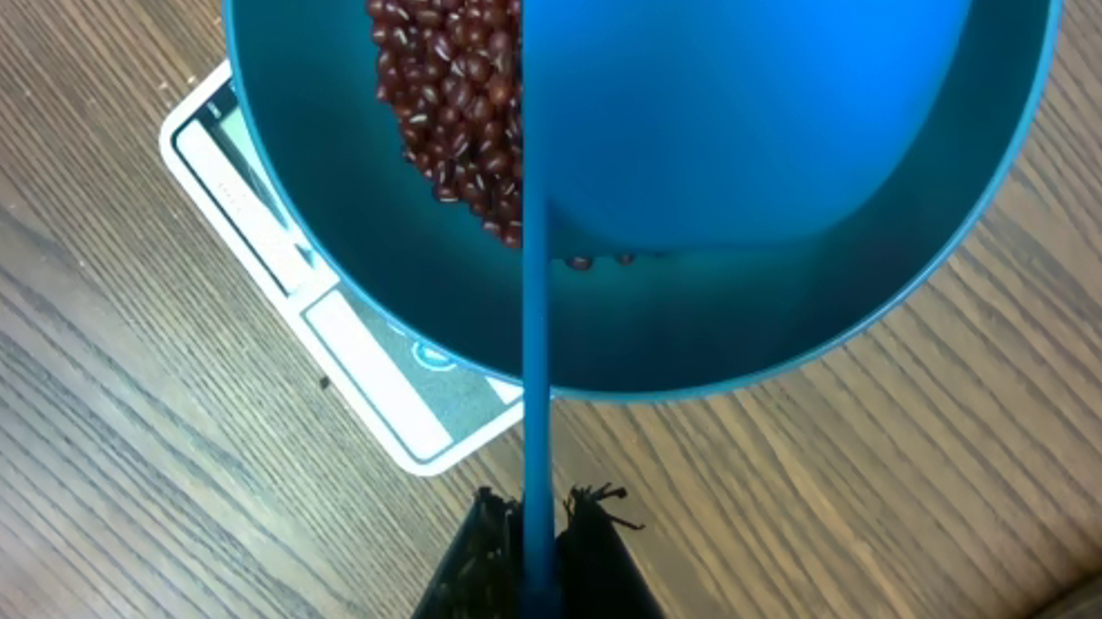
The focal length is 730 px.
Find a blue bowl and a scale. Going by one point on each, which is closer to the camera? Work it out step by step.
Blue bowl: at (687, 322), depth ≈ 18.1 cm
Scale: at (434, 407), depth ≈ 24.5 cm
Depths: 18.1 < 24.5
Closer: blue bowl
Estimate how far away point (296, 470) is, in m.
0.269
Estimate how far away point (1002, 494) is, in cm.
25.1
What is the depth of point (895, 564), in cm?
25.7
